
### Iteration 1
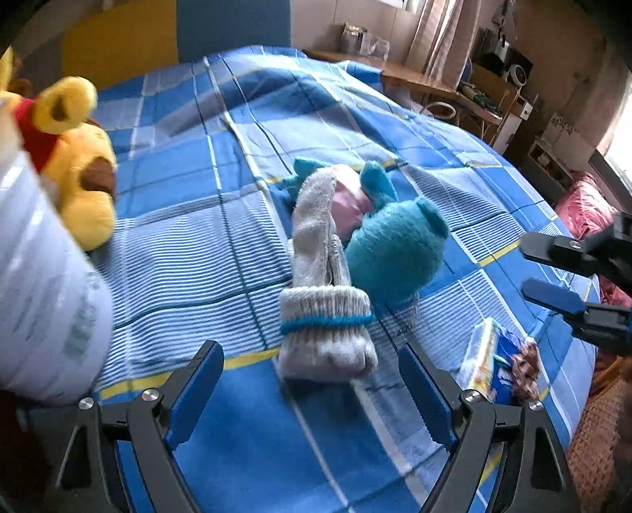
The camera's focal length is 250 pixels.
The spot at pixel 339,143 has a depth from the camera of 0.304 meters.

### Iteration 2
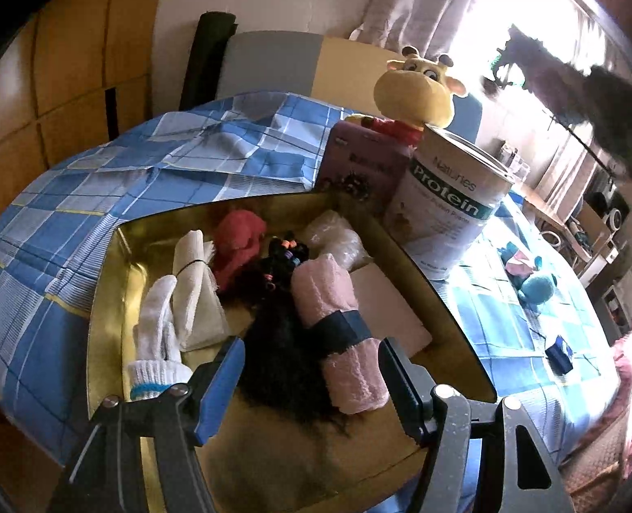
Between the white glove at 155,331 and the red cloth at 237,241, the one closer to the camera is the white glove.

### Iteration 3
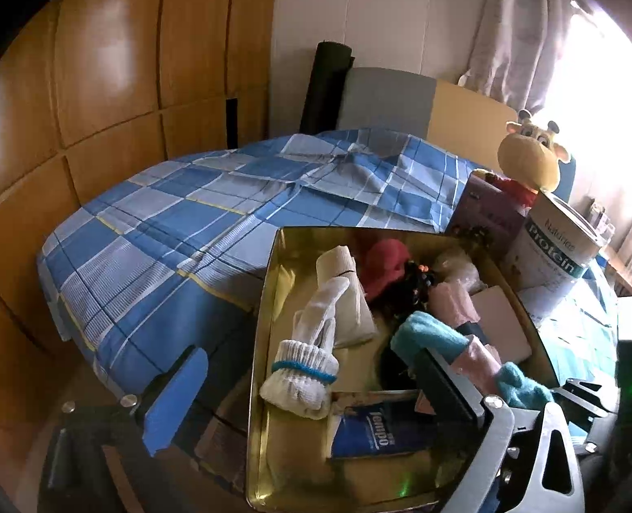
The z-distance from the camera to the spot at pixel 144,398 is 0.059 meters.
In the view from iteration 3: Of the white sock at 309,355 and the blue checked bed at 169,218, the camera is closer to the white sock.
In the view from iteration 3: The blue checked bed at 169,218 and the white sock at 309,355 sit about 0.368 meters from each other.
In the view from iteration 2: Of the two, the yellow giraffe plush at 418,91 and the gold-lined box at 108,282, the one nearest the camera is the gold-lined box.
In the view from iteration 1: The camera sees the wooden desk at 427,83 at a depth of 0.781 meters.
